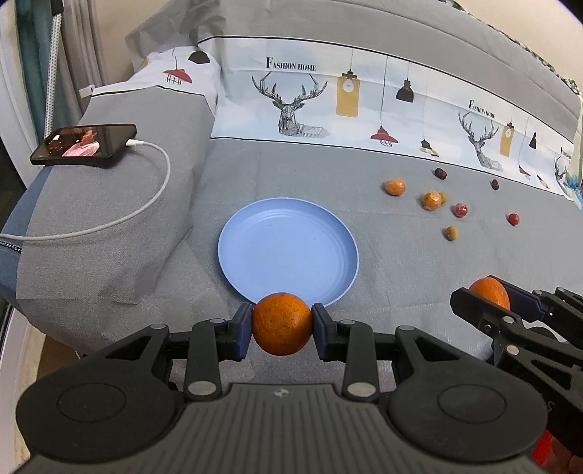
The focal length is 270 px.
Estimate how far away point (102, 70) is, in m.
0.661
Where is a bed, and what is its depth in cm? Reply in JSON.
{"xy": [401, 255], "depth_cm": 41.7}
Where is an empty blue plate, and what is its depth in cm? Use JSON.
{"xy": [288, 248], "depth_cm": 39.9}
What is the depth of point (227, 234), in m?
0.385
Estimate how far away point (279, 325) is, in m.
0.126
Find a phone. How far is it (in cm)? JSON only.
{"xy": [84, 145], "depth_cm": 25.6}
